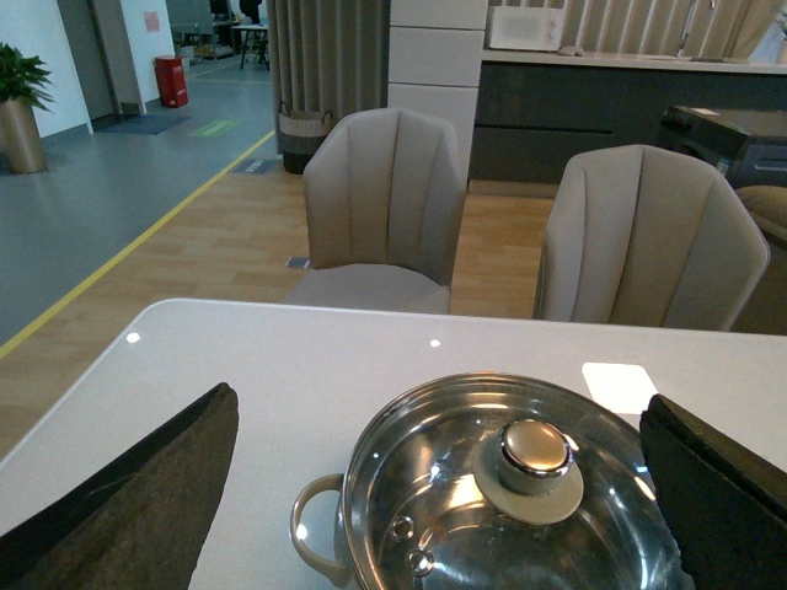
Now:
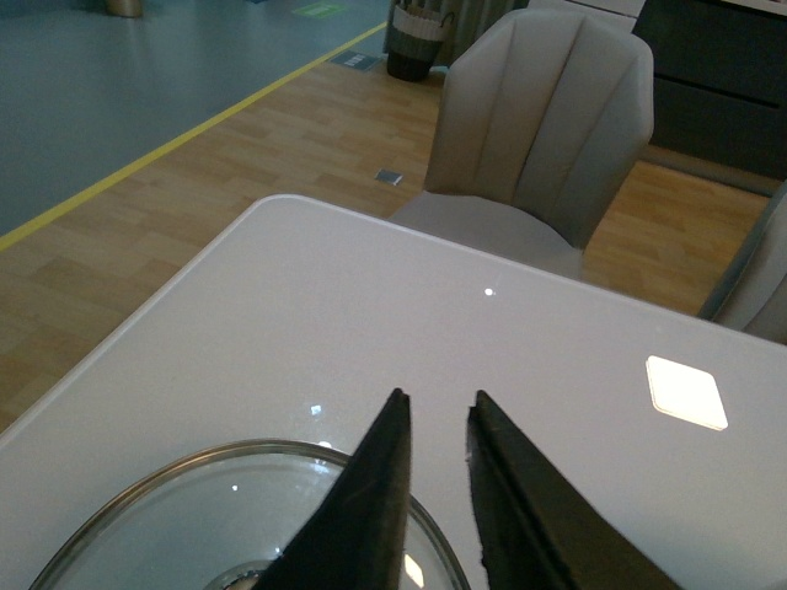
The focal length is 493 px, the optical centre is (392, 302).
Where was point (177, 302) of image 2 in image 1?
[84, 391]
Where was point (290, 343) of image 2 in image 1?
[169, 399]
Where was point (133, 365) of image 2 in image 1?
[54, 437]
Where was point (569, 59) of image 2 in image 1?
[397, 143]
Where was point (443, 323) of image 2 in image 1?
[282, 362]
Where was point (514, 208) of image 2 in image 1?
[390, 266]
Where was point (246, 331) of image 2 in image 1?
[136, 398]
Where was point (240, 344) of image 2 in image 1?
[132, 408]
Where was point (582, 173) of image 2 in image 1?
[431, 227]
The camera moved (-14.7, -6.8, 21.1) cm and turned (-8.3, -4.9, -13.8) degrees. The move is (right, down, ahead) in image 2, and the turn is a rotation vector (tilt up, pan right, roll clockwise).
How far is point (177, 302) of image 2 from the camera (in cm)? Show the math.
Match in image 1: (84, 391)
Lens distortion: small
With the camera's turn undone = (84, 391) rotated by (8.3, 4.9, 13.8) degrees = (138, 250)
Shift in y = 250 − 302 = -52 px
Pixels from centre = 250 − 302 = -52 px
Depth = (focal length × move down − pixels from centre × move ahead) ÷ shift = (493 × (-6.8) − (-52) × 21.1) ÷ (-52) = (-3352.4 − (-1097.2)) ÷ (-52) = -2255.2 ÷ (-52) = 43.4 cm
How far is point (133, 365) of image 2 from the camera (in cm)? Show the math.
Match in image 1: (54, 437)
Lens distortion: small
With the camera's turn undone = (54, 437) rotated by (8.3, 4.9, 13.8) degrees = (105, 285)
Shift in y = 285 − 365 = -80 px
Pixels from centre = 285 − 302 = -17 px
Depth = (focal length × move down − pixels from centre × move ahead) ÷ shift = (493 × (-6.8) − (-17) × 21.1) ÷ (-80) = (-3352.4 − (-358.7)) ÷ (-80) = -2993.7 ÷ (-80) = 37.4 cm
